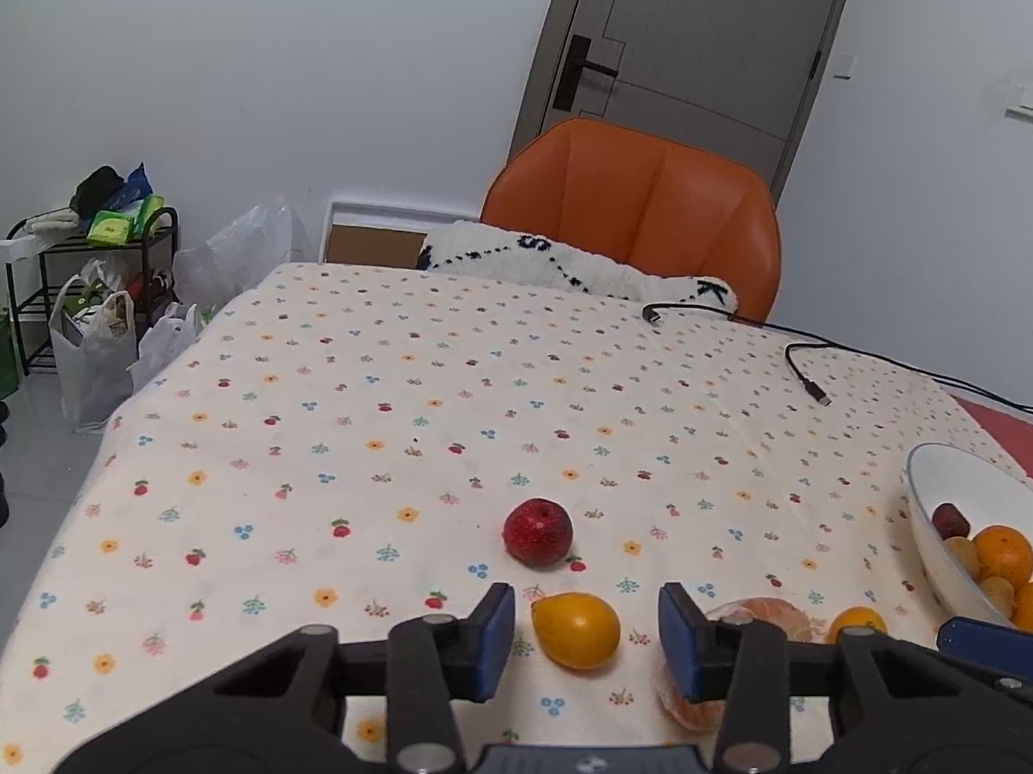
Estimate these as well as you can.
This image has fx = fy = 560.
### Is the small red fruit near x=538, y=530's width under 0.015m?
No.

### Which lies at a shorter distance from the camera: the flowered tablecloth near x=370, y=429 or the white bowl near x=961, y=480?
flowered tablecloth

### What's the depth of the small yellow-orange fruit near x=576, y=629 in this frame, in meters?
0.167

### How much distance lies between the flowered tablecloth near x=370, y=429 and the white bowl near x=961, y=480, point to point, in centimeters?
36.7

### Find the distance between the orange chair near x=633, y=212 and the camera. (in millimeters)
869

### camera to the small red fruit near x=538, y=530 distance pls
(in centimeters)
19.9

